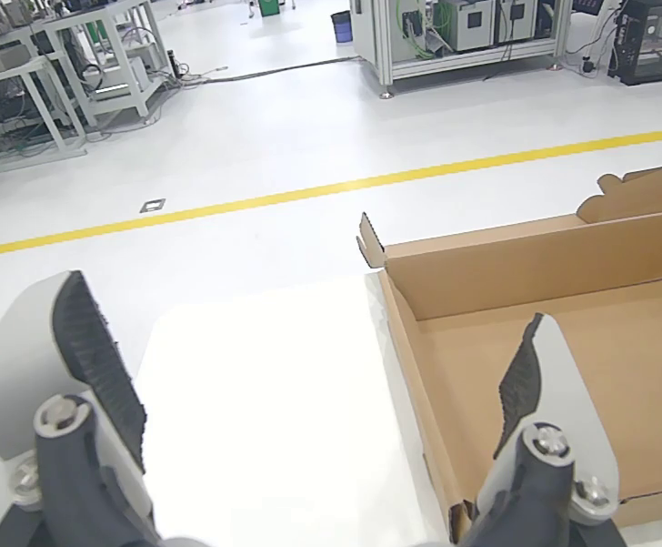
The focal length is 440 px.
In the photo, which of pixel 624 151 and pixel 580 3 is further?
pixel 580 3

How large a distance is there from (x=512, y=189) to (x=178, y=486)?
6.228 ft

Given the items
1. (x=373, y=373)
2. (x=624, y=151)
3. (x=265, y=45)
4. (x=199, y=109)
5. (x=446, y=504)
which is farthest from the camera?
(x=265, y=45)

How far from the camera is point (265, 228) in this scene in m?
1.929

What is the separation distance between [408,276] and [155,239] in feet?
5.948

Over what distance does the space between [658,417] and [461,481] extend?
0.152m

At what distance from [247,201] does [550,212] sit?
1333mm

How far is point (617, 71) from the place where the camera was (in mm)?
2664

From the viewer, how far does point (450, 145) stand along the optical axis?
2.310 meters

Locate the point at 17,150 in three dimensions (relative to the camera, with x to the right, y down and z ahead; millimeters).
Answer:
(-2484, -982, 3290)

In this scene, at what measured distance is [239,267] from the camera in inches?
68.37

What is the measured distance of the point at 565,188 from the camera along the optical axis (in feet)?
6.068

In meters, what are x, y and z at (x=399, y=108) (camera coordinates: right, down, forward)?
(0.426, -1.023, 2.778)

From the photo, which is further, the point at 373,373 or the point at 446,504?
the point at 373,373

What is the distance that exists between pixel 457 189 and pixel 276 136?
4.203 ft

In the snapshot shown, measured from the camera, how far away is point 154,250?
1.910 metres

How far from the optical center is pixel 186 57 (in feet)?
15.310

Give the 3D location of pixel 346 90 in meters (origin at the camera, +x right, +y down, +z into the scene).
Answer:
(0.107, -1.315, 3.198)

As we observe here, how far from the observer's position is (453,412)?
332 millimetres

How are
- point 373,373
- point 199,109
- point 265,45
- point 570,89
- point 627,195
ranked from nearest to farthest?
1. point 373,373
2. point 627,195
3. point 570,89
4. point 199,109
5. point 265,45

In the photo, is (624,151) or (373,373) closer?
(373,373)

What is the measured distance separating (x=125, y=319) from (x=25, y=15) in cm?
304.6

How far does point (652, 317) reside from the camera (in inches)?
15.03
